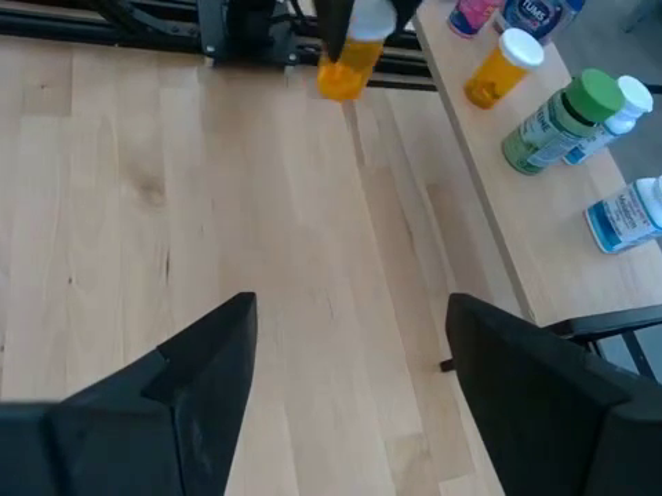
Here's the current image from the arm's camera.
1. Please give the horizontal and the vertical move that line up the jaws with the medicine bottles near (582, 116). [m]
0.229 right and 0.028 up
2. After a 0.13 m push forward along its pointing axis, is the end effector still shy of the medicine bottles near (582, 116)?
Yes
